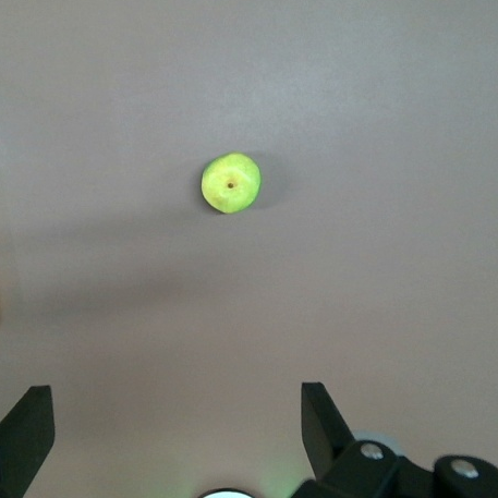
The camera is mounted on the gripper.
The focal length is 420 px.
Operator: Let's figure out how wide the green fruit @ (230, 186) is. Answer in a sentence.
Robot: From the image, the width of the green fruit @ (230, 186) is estimated at 2.9 inches.
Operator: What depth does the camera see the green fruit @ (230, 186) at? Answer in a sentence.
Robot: The green fruit @ (230, 186) lies at roughly 20.9 inches from the camera.
